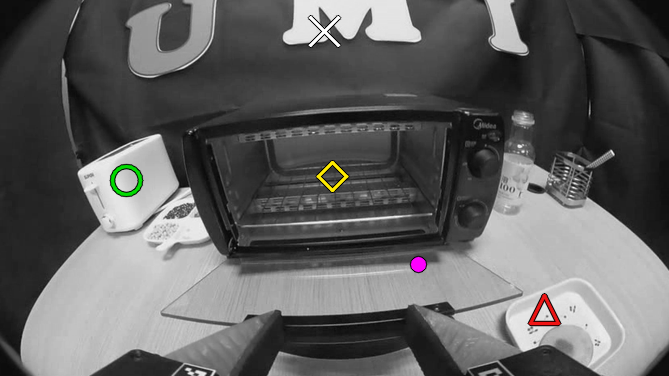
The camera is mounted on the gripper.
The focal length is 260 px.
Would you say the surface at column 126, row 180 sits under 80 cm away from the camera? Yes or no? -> Yes.
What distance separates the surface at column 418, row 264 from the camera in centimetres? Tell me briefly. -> About 27.8 cm.
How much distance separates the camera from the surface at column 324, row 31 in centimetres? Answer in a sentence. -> The depth is 52.2 cm.
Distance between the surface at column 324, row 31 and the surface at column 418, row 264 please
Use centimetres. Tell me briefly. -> approx 60.3 cm
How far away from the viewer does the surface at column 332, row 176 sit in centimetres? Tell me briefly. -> 43.6 cm, roughly.
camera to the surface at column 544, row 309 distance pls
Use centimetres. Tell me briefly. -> 17.3 cm, roughly.
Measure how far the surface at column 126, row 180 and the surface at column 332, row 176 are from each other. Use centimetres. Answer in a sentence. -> My estimate is 38.5 cm.
